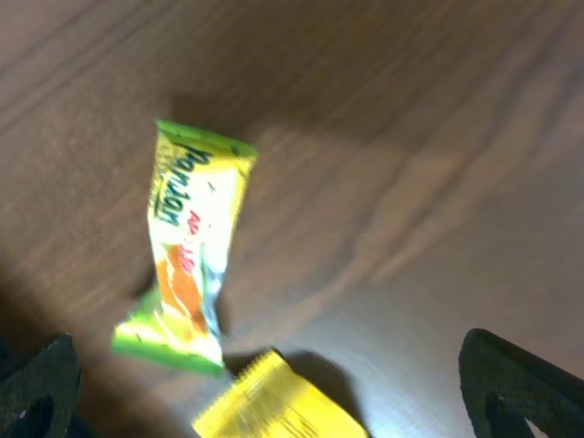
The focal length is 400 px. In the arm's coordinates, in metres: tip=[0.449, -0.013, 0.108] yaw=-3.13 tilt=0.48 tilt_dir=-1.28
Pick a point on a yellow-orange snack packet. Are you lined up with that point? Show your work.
Yellow-orange snack packet: at (273, 406)
Where the gripper would land: (294, 288)
Gap right in the picture ≈ -0.009 m
Gap up in the picture ≈ -0.055 m
Picture right, in the arm's axes = (cos(yaw), sin(yaw)) = (cos(-3.13), sin(-3.13)) = (-1.000, -0.012)
Picture up, in the arm's axes = (-sin(yaw), cos(yaw)) = (0.012, -1.000)
Move = gap right * picture right + gap up * picture up = -0.009 * (-1.000, -0.012) + (-0.055) * (0.012, -1.000) = (0.008, 0.055) m
Goal = tip + move = (0.449, -0.013) + (0.008, 0.055) = (0.457, 0.042) m
Length of the move = sqrt(0.008^2 + 0.055^2) = 0.056 m
Lined up (within 0.02 m)? 0.056 >= 0.02, so no
